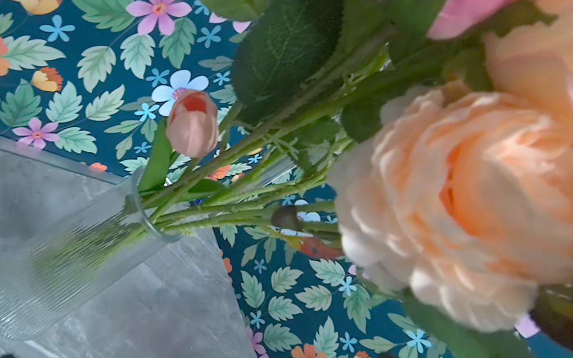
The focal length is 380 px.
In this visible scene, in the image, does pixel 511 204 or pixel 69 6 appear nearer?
pixel 511 204

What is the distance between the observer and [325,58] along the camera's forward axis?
0.524 feet

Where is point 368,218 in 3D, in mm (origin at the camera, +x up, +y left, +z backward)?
(-11, -22, -119)

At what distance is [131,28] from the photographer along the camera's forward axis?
39.4cm

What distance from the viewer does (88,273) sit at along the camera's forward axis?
314 mm

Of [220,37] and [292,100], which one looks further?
[220,37]

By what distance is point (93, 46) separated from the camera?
38.8cm

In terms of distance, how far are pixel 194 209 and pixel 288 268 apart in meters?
0.59

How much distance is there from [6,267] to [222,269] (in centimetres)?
49.5

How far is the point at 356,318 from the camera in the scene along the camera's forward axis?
780mm

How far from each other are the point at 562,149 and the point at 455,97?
0.089ft

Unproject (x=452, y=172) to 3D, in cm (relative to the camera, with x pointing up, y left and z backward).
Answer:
(0.2, -4.2, -11.2)

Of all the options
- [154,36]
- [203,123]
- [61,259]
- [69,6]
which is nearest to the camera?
[203,123]

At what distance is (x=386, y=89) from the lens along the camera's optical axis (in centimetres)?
16.1

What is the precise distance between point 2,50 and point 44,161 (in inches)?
6.63

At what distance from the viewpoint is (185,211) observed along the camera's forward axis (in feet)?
0.90

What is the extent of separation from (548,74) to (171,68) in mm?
438

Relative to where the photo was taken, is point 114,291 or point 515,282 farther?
point 114,291

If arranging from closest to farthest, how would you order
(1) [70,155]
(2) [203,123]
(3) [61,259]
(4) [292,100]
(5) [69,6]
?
(4) [292,100] → (2) [203,123] → (3) [61,259] → (5) [69,6] → (1) [70,155]

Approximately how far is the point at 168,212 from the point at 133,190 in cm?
3.8

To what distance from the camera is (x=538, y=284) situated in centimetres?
11.7

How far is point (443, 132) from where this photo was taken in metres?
0.11

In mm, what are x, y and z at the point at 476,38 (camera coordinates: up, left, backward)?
(40, -55, -126)
